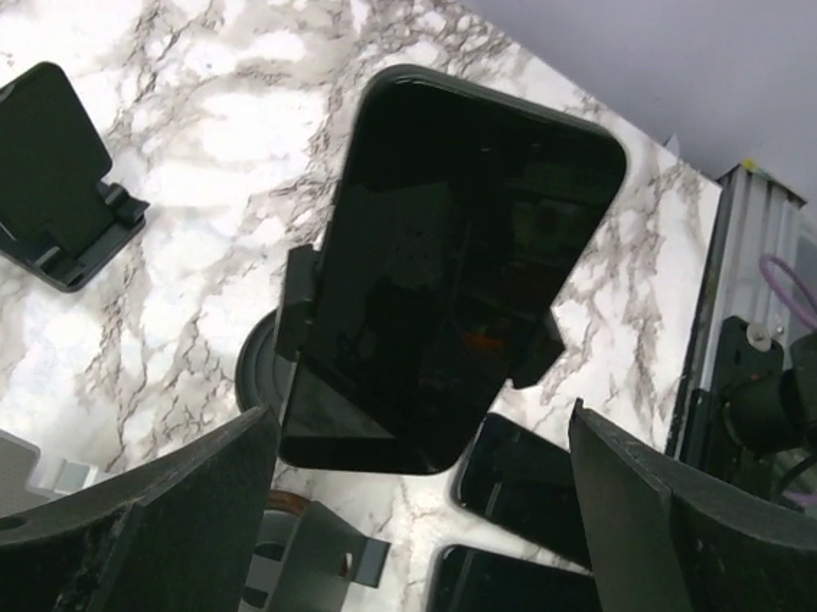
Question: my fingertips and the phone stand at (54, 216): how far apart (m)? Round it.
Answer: ~0.27 m

